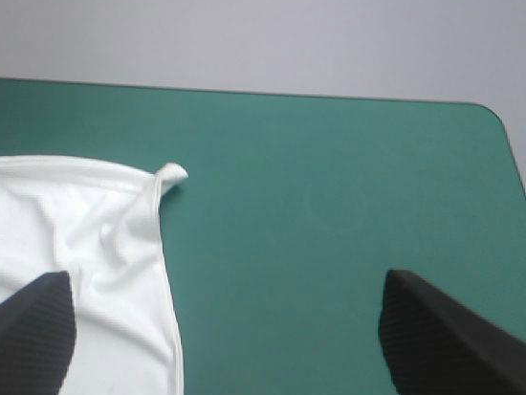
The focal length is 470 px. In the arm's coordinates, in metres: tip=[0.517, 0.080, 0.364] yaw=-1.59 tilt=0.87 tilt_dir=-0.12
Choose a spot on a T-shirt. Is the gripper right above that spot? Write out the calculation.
T-shirt: pixel (30, 250)
Where the gripper would land: (173, 393)
Gap right in the picture ≈ -0.125 m
Gap up in the picture ≈ 0.104 m
Picture right, in the arm's axes = (cos(yaw), sin(yaw)) = (cos(-1.59), sin(-1.59)) = (-0.019, -1.000)
Picture up, in the arm's axes = (-sin(yaw), cos(yaw)) = (1.000, -0.019)
Move = gap right × picture right + gap up × picture up = -0.125 × (-0.019, -1.000) + 0.104 × (1.000, -0.019) = (0.106, 0.123) m
New position = tip + move = (0.517, 0.080) + (0.106, 0.123) = (0.623, 0.203) m
Distance to move = √(0.106² + 0.123²) = 0.162 m
Lined up (within 0.02 m)? 0.162 ≥ 0.02, so no
